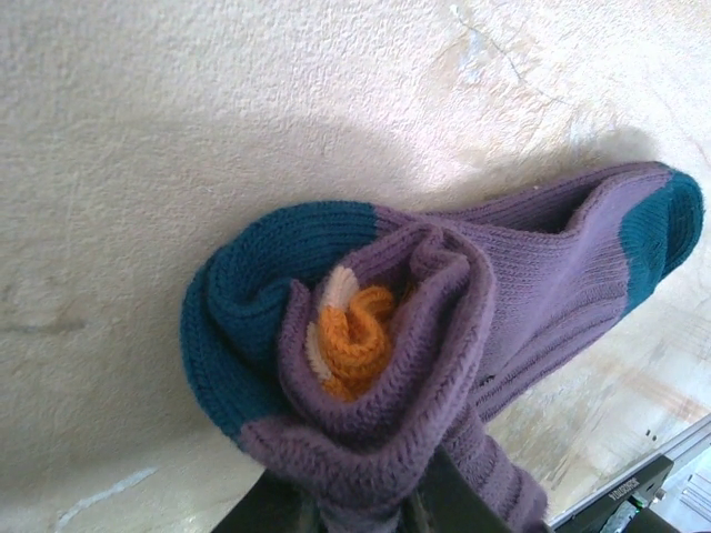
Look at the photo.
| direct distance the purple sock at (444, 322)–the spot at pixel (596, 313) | 99 millimetres |
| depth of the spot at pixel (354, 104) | 85 millimetres |
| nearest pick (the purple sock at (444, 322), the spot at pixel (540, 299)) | The purple sock at (444, 322) |
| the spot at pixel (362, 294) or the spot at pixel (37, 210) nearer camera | The spot at pixel (37, 210) |
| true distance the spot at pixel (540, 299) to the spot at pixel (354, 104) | 74 millimetres |
